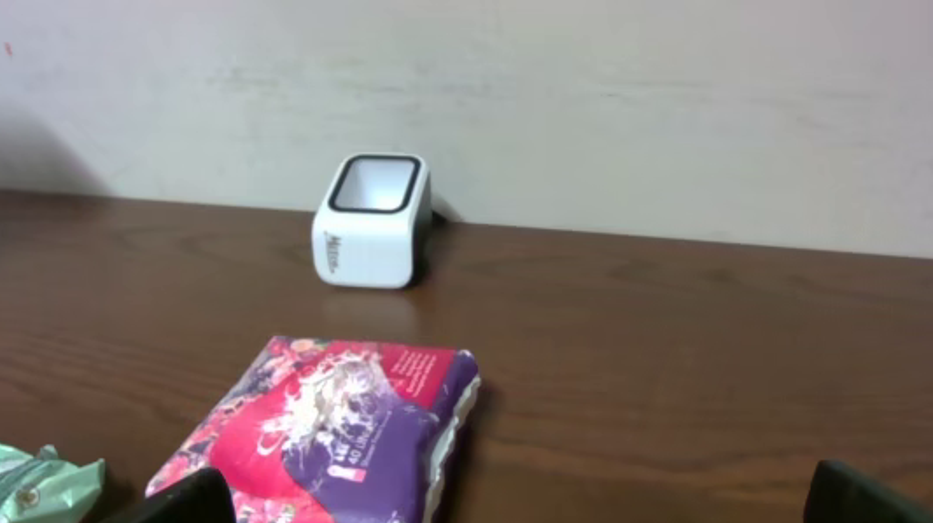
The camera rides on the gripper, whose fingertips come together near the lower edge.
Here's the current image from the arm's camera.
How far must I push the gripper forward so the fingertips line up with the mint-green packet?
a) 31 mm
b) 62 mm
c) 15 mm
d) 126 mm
d
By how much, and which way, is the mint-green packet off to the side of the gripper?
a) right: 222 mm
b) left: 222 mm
b
